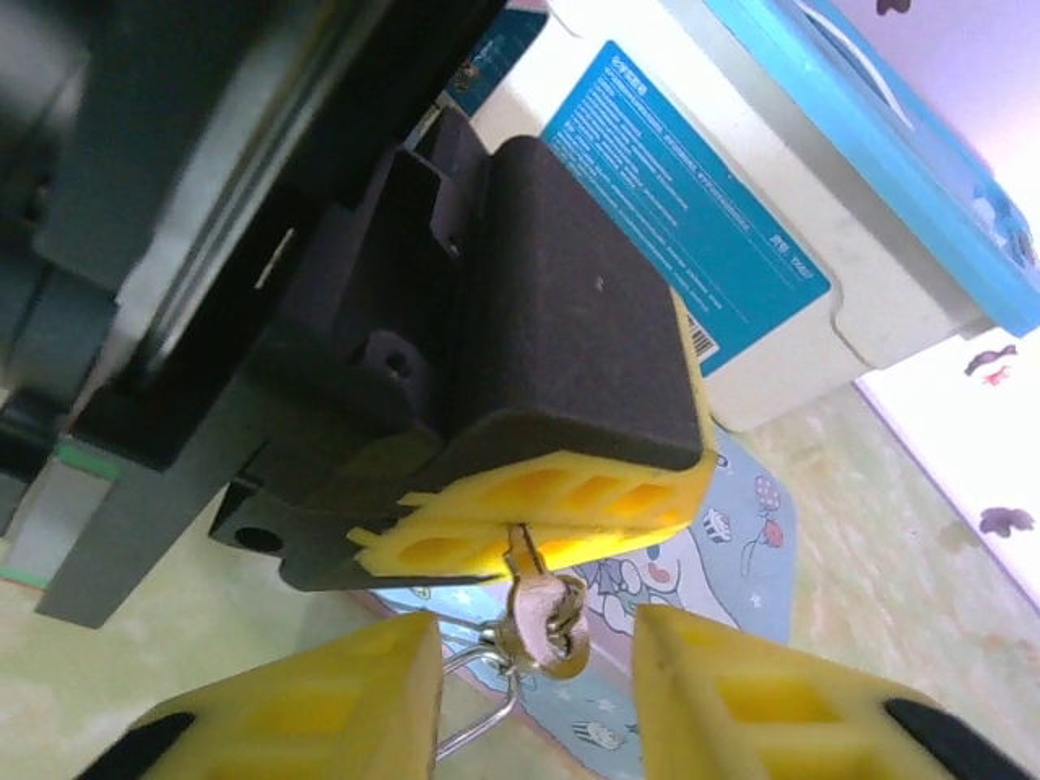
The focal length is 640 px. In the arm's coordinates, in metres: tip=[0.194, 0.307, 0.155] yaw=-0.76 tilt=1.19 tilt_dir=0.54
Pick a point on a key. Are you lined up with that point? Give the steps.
Key: at (541, 615)
Where the gripper would land, going straight down: (536, 638)
Error right in the image ≈ -0.002 m
Error up in the image ≈ 0.002 m
Image right, in the arm's axes = (cos(yaw), sin(yaw)) = (cos(-0.76), sin(-0.76)) = (0.725, -0.689)
Image up, in the arm's axes = (-sin(yaw), cos(yaw)) = (0.689, 0.725)
Move = error right * image right + error up * image up = -0.002 * (0.725, -0.689) + 0.002 * (0.689, 0.725) = (0.000, 0.003) m
New position = tip + move = (0.194, 0.307) + (0.000, 0.003) = (0.194, 0.310) m
Distance to move = sqrt(0.000^2 + 0.003^2) = 0.003 m
Lined up (within 0.02 m)? 0.003 < 0.02, so yes
